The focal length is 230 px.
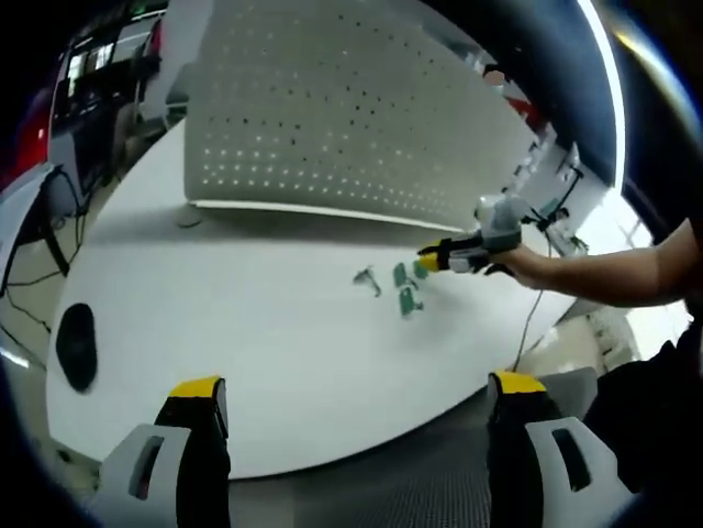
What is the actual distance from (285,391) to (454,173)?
49.8cm

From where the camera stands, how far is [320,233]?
38.6cm

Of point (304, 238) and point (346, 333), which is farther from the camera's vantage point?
point (304, 238)

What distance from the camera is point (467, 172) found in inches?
17.80

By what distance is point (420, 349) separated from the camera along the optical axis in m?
0.298

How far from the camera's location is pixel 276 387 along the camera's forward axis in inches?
7.94

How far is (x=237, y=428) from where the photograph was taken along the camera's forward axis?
0.518 feet

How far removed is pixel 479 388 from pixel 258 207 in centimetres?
46.4

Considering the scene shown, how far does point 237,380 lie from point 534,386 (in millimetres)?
237

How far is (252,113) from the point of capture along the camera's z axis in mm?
245

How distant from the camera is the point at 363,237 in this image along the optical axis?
0.424 meters

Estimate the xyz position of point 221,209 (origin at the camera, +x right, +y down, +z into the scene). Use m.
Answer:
(-0.225, -0.099, 0.337)

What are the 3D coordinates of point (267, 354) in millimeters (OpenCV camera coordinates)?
(-92, 90, 222)

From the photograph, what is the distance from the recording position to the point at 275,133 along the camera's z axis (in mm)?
281

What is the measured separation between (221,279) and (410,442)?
296 millimetres

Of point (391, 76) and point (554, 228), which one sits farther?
point (554, 228)

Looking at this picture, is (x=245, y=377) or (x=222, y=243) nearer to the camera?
(x=245, y=377)
